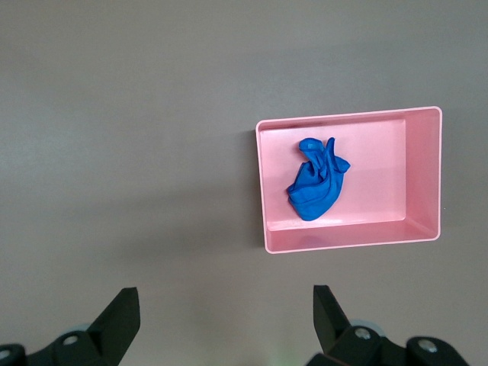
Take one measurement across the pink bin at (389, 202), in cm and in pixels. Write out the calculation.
Real size ≈ 33.1 cm
Edge pixels: (261, 187), (440, 173)
Size in the image = √((440 - 261)² + (187 - 173)²) = 180 px
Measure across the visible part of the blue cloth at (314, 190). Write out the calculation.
Real size ≈ 17.0 cm
Edge pixels: (307, 220), (328, 140)
Size in the image = √((328 - 307)² + (220 - 140)²) = 83 px
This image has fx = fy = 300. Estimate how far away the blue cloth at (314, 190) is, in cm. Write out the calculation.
Depth = focal length · real size / size in the image = 300 · 17.0 / 83 = 61.4 cm
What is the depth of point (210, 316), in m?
0.672
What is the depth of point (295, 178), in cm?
61.8
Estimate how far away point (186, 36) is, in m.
0.577
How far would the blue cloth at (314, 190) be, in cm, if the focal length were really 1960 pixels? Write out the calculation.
Depth = focal length · real size / size in the image = 1960 · 17.0 / 83 = 401.4 cm
